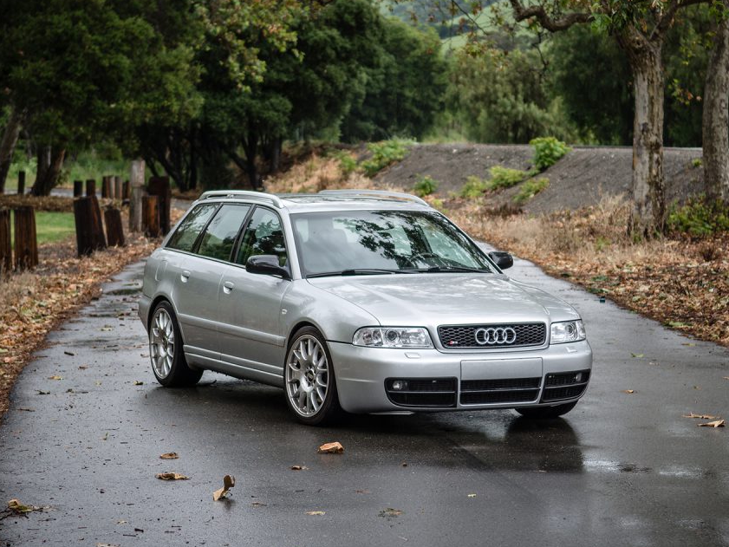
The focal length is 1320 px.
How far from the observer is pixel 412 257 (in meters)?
10.1

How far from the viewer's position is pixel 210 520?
671cm

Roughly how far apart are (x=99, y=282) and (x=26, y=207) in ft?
6.51

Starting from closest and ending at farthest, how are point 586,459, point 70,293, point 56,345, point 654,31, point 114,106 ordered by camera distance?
point 586,459, point 56,345, point 70,293, point 654,31, point 114,106

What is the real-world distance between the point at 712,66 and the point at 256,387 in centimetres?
2021

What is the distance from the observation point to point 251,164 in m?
60.5

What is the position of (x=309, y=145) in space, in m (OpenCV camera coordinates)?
(-2.83, -6.54, 67.19)

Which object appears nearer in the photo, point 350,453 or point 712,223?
point 350,453

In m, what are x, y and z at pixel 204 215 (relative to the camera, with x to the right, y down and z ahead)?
(-1.41, -0.51, 11.65)

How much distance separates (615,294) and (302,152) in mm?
47934

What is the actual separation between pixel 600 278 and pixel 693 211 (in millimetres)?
8504

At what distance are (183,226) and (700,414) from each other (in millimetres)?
4902

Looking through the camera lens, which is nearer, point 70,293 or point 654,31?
point 70,293

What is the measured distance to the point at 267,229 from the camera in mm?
10441

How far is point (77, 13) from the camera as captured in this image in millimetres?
36642

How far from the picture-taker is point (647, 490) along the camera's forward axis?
7272 millimetres

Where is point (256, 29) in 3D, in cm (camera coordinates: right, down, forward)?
(-383, -862, 4665)

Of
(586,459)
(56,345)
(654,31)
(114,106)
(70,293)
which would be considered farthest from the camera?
(114,106)

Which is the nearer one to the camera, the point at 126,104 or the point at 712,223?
the point at 712,223

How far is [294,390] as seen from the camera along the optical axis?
948 centimetres

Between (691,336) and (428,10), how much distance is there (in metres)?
12.5

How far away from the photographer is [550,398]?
29.6 ft

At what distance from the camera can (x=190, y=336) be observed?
35.9 ft
